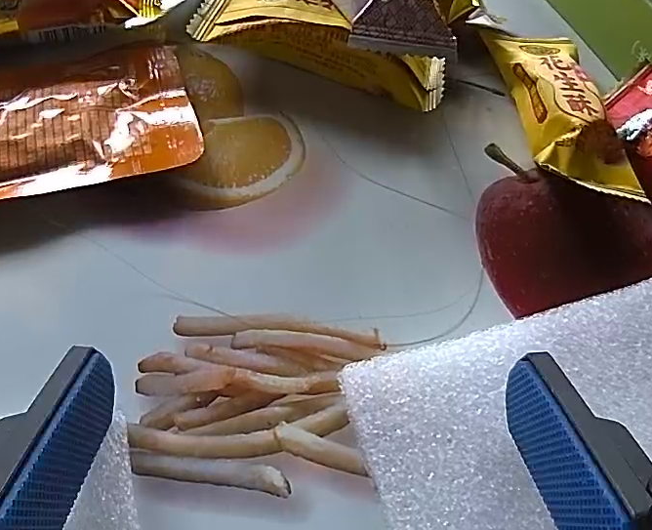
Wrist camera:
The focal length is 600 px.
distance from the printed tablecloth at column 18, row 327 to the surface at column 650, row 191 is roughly 18.5 centimeters
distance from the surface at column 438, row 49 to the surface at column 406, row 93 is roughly 1.7 centimeters
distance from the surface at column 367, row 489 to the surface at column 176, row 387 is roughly 4.6 centimeters
